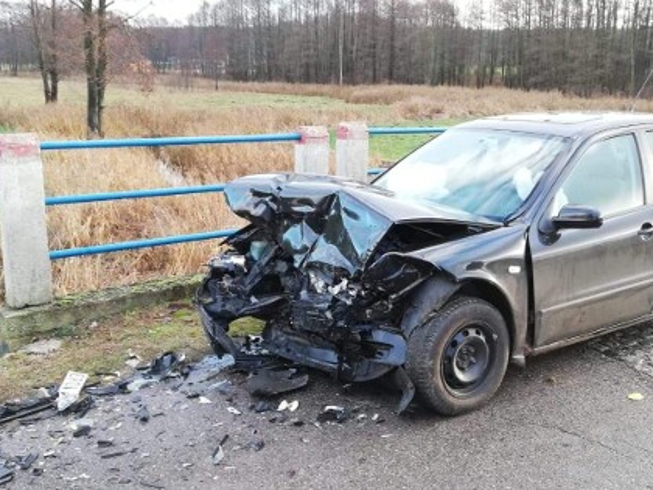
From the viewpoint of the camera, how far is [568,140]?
4.77m

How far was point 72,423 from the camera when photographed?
4.16 m

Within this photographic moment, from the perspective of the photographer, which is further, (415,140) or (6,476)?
(415,140)

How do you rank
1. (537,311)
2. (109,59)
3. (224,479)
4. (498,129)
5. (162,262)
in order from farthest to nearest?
(109,59)
(162,262)
(498,129)
(537,311)
(224,479)

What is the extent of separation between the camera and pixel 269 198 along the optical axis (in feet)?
15.2

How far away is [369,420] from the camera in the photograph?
13.6 feet

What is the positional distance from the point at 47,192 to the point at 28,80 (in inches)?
2635

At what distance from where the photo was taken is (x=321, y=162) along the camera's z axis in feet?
24.7

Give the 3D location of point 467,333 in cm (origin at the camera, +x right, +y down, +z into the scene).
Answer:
(81, 51, 417)

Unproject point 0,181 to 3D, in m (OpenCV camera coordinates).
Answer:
(-2.31, -0.45, 5.31)

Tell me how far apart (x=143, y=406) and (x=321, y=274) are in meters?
1.31

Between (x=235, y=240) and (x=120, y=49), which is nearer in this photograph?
(x=235, y=240)

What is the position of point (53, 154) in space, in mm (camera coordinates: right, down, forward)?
(-3919, -1297, 10693)

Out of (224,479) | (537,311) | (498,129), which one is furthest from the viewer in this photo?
(498,129)

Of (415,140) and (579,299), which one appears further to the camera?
(415,140)

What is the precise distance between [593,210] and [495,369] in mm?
1103

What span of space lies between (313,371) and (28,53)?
69.7m

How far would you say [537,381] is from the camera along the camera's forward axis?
15.4ft

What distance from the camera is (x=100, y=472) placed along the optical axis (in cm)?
363

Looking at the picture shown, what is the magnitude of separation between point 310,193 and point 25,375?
7.27ft

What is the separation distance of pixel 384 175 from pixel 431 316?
1.79 m

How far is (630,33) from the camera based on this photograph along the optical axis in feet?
245

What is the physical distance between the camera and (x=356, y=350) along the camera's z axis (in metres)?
4.15
